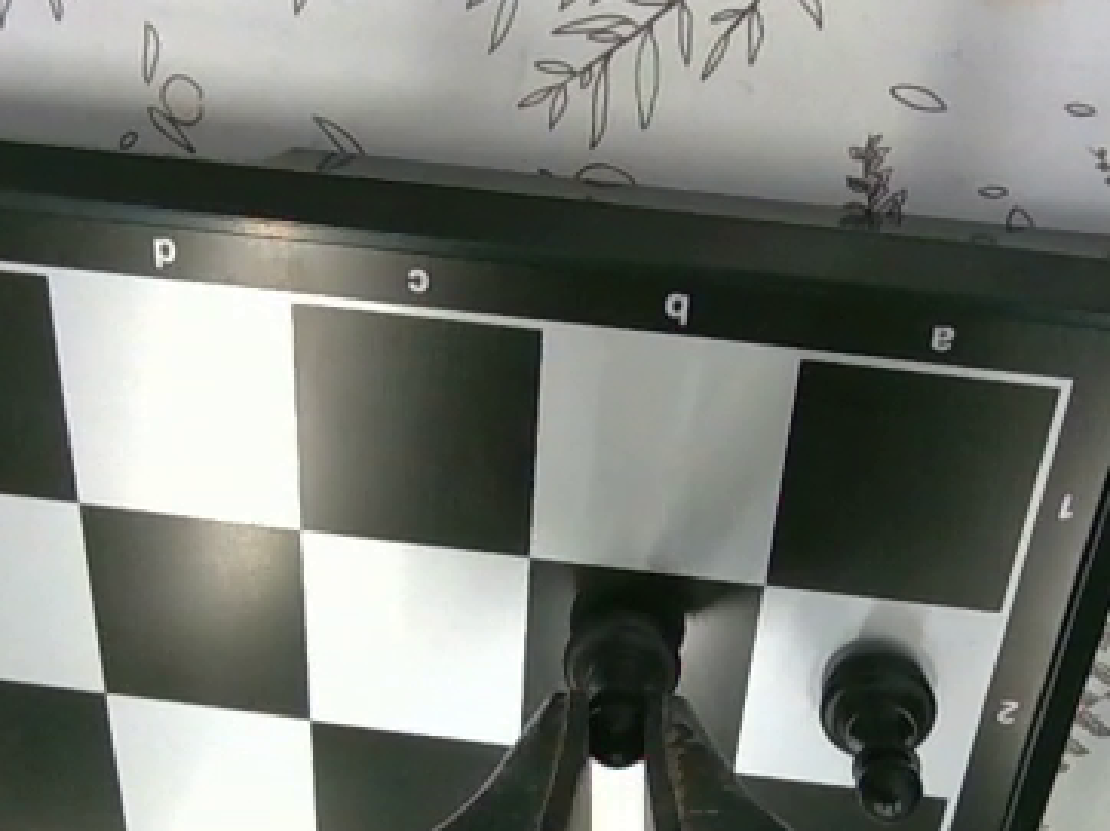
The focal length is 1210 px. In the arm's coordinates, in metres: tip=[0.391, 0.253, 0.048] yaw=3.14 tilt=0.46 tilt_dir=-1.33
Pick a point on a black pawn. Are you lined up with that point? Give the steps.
Black pawn: pixel (875, 709)
Where the gripper would land: (612, 726)
Offset right in the image ≈ 0.034 m
Offset up in the image ≈ -0.003 m
Image right, in the arm's axes = (cos(yaw), sin(yaw)) = (cos(3.14), sin(3.14)) = (-1.000, 0.002)
Image up, in the arm's axes = (-sin(yaw), cos(yaw)) = (-0.002, -1.000)
Move = offset right * image right + offset up * image up = 0.034 * (-1.000, 0.002) + (-0.003) * (-0.002, -1.000) = (-0.034, 0.003) m
New position = tip + move = (0.391, 0.253) + (-0.034, 0.003) = (0.357, 0.256) m
Distance to move = sqrt((-0.034)^2 + 0.003^2) = 0.034 m
Lined up (within 0.02 m)? 0.034 >= 0.02, so no
